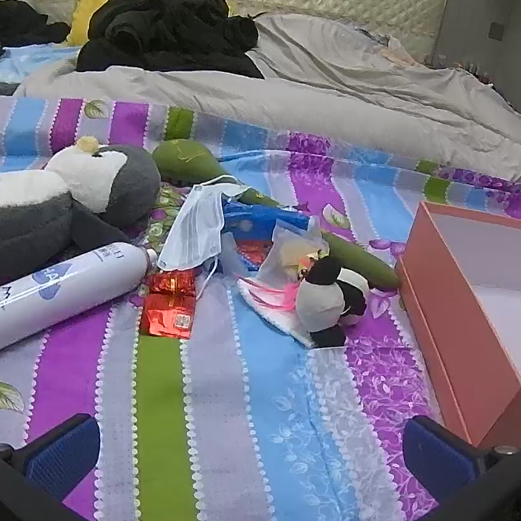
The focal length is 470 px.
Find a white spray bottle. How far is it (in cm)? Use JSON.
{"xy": [60, 296], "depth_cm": 45.7}
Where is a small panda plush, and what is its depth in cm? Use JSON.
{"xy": [331, 299], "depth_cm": 47.7}
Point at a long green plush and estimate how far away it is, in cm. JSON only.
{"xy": [189, 161], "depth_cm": 71.1}
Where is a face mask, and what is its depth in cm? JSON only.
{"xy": [194, 226], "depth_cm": 58.9}
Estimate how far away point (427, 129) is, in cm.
87.1
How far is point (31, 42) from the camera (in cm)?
145.1
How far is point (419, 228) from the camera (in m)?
0.547
